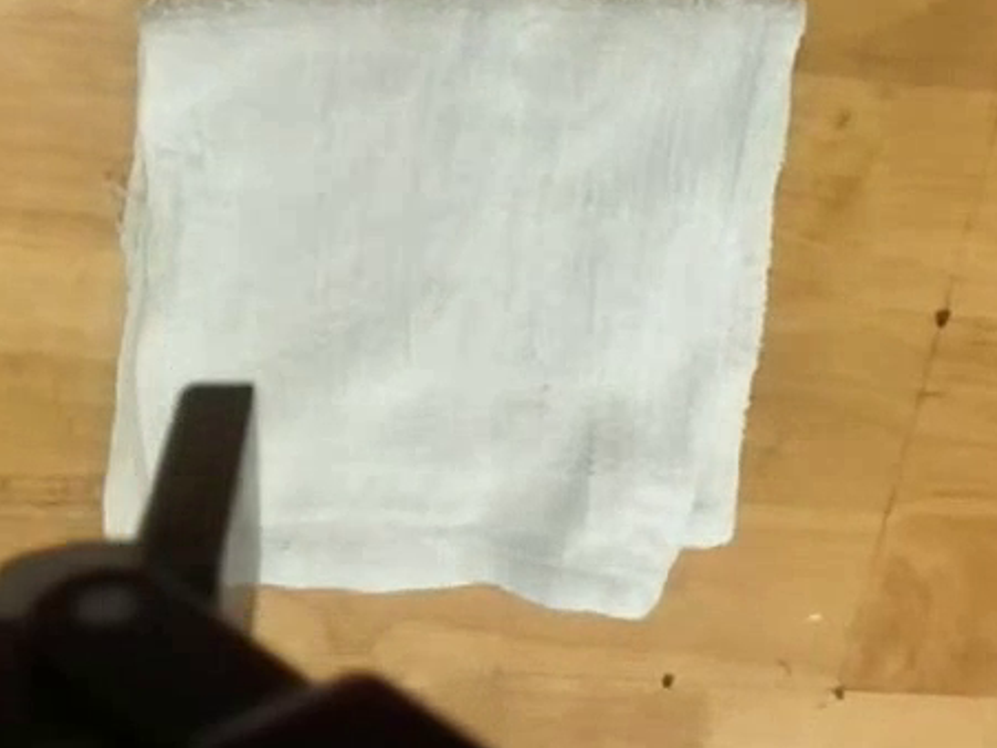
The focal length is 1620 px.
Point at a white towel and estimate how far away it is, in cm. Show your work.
Position in the image: (458, 158)
Endpoints: (126, 255), (762, 309)
Apparent span = √((762 - 126)² + (309 - 255)²) = 638 px
True span ≈ 20.2 cm
Distance = focal length × true span / apparent span = 1620 × 20.2 / 638 = 51.3 cm
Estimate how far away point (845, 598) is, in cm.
57.6
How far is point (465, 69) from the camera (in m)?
0.468
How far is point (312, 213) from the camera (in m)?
0.485
